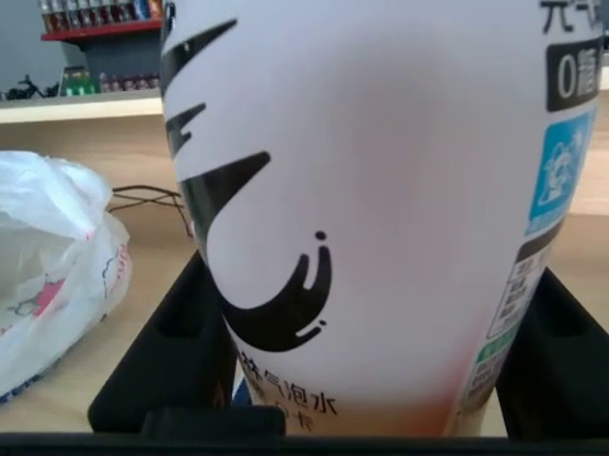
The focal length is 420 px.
- sensor-to-point at <128, 317> distance (m): 0.379
- the bottle near <366, 217>-the point at <89, 393> closer to camera: bottle near <366, 217>
- nearer of the point at <227, 236> and the point at <111, 294>: point at <227, 236>
